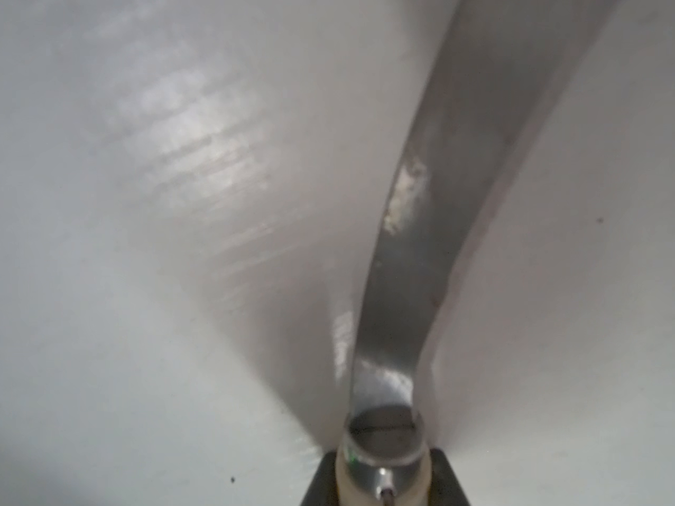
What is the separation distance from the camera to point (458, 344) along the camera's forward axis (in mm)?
75

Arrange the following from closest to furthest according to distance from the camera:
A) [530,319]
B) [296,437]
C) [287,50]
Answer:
[287,50] → [530,319] → [296,437]

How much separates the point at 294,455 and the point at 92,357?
0.054 m

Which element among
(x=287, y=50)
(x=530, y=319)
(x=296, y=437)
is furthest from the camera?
(x=296, y=437)

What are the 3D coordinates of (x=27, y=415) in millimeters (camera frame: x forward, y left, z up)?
(87, 71, -35)

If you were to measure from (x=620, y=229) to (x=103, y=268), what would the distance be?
0.095m

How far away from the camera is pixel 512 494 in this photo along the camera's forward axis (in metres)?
0.106

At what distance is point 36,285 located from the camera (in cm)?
6.9

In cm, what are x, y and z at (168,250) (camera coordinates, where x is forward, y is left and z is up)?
(6.6, 3.0, 0.0)

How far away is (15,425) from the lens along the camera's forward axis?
88 mm

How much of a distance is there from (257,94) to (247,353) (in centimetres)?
5.0

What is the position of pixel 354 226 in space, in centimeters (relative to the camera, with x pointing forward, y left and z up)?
(6.2, -0.4, 0.4)

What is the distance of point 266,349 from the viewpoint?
7.8cm

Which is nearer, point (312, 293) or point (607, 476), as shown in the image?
point (312, 293)

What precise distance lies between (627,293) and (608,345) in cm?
1.4

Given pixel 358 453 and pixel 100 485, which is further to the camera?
pixel 100 485

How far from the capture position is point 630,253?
6.5 centimetres

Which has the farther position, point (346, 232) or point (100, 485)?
point (100, 485)

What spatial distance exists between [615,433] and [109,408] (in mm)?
130

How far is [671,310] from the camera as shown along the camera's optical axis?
71 mm

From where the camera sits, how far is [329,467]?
7.9cm

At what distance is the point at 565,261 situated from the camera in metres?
0.065

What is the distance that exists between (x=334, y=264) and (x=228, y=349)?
0.031m
